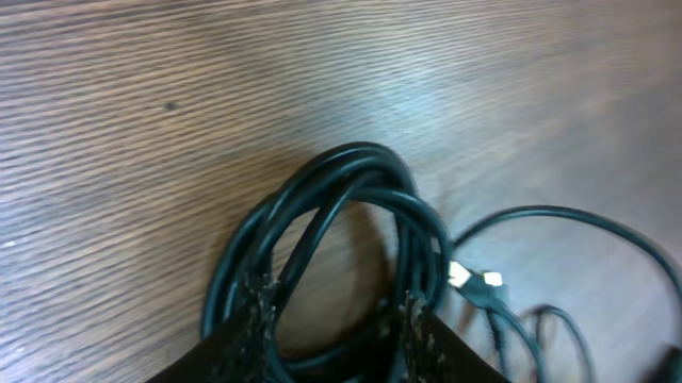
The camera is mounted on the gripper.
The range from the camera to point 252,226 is 127 mm.
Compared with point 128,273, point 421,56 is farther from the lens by 54 mm.
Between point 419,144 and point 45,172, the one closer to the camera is point 45,172.
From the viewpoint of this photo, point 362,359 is 170 mm away.
